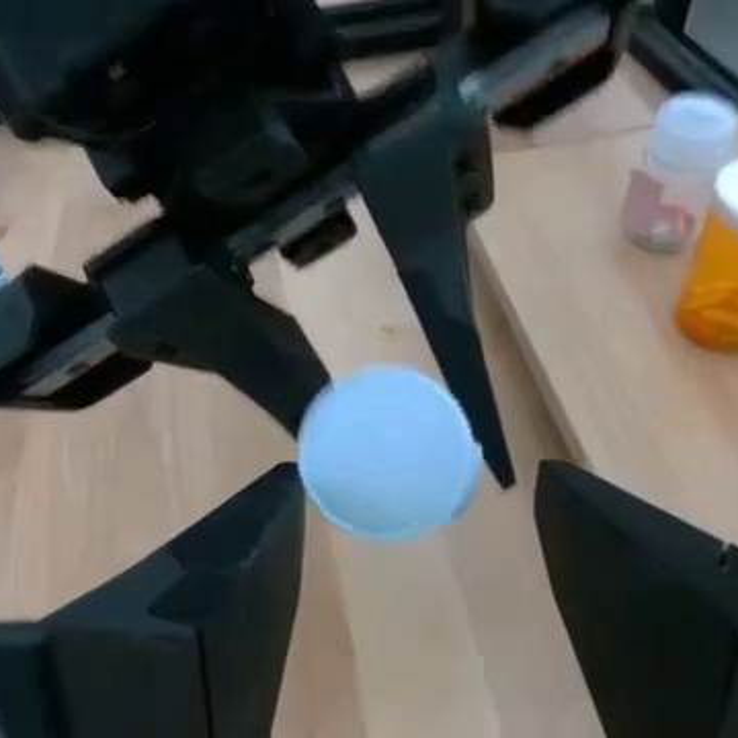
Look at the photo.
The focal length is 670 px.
In order to align with the white-capped bottle at pixel (691, 142), should the arm translate left or right? Reply in plain English. -> From what I can see, right.
Teleop check — nudging the hand 30 centimetres forward, would it still be short of the white-capped bottle at pixel (691, 142)? Write 1 for yes and 0 for no. -> 0
How far is the white cap at pixel (386, 443) from the end of the gripper fingers? Reply in plain English. -> About 1.4 centimetres.
